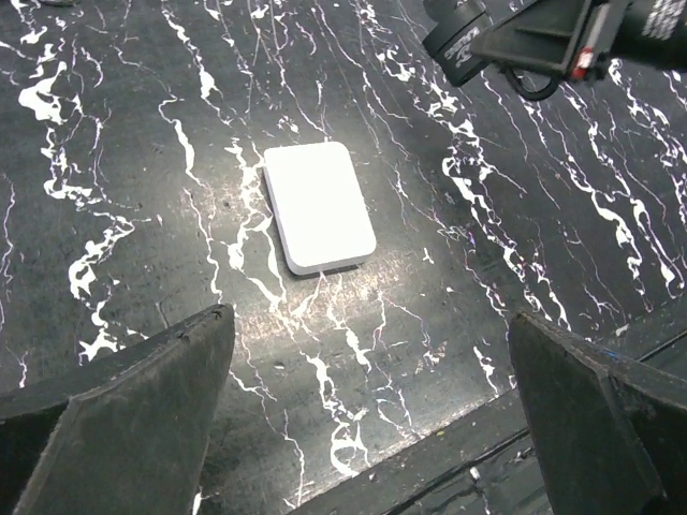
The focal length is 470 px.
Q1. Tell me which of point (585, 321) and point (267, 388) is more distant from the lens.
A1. point (585, 321)

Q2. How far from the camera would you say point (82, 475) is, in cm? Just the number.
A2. 7.6

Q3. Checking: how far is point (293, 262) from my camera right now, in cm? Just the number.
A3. 35.4

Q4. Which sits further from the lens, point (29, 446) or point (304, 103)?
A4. point (304, 103)

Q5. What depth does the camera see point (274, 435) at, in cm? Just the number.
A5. 32.9

